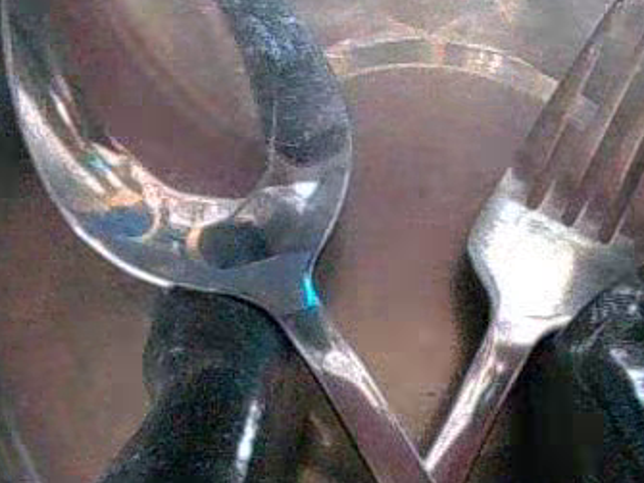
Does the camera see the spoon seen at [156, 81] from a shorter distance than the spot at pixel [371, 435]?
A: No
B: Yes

A

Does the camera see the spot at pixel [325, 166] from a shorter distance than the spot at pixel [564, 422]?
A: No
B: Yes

A

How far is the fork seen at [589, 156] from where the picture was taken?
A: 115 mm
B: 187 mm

A

